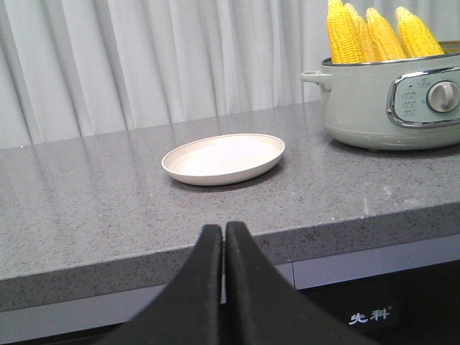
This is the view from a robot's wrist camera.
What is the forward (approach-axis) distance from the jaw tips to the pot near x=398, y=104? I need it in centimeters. Looks like 36.6 cm.
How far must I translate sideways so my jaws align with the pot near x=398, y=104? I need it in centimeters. That's 24.1 cm right.
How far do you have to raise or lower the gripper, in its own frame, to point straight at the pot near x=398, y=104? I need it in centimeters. It's 3.7 cm down.
